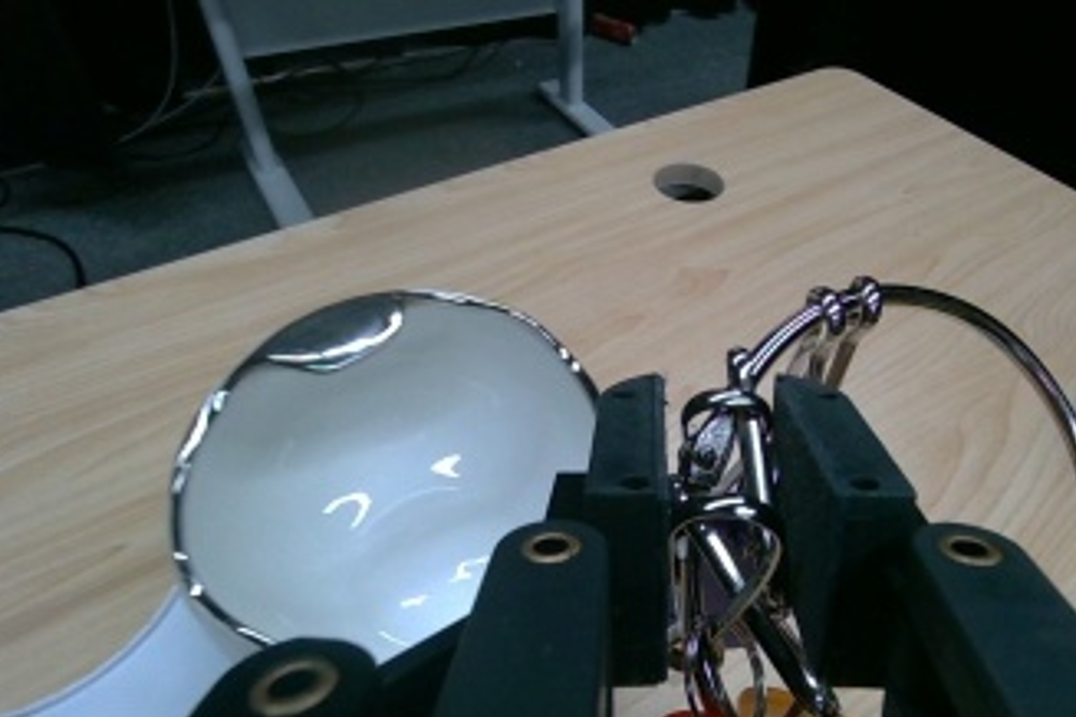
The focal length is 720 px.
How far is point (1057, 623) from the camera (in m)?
0.059
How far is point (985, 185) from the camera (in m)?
0.528
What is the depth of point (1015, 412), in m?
0.377
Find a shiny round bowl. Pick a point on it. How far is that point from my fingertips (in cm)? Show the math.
Where the fingertips would meet: at (709, 442), depth ~ 11.4 cm
Shiny round bowl: at (383, 514), depth ~ 25.5 cm
Ahead = object depth - fingertip depth = 25.5 - 11.4 = 14.1 cm
Right of the fingertips ~ -10.4 cm
Down from the fingertips ~ 3.5 cm
Straight-line distance = sqrt(ahead**2 + right**2 + down**2) = sqrt(14.1**2 + (-10.4)**2 + 3.5**2) = 17.9 cm
